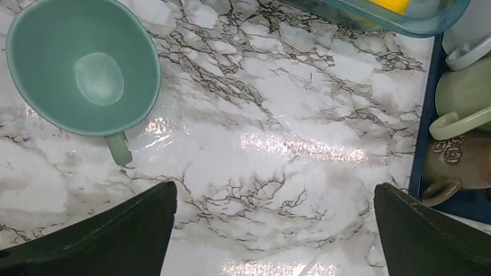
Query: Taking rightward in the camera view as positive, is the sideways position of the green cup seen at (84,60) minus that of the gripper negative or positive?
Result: negative
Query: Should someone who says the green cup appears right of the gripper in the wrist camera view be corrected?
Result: yes
